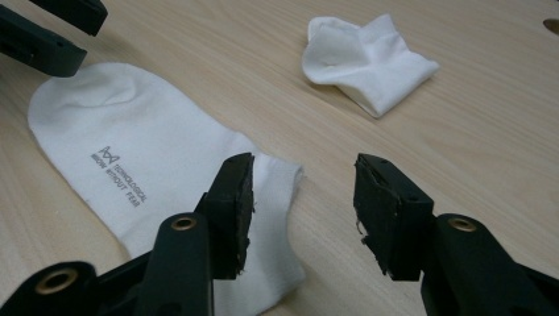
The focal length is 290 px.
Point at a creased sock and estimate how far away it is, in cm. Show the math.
Position in the image: (136, 148)
Edges: (127, 248), (214, 119)
Apparent size = sqrt((214 - 127)**2 + (248 - 119)**2) = 156 px
Actual size ~ 8.4 cm
Depth = focal length * actual size / apparent size = 290 * 8.4 / 156 = 15.6 cm
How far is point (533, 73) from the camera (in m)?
0.25
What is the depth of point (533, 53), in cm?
27.2
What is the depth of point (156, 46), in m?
0.22
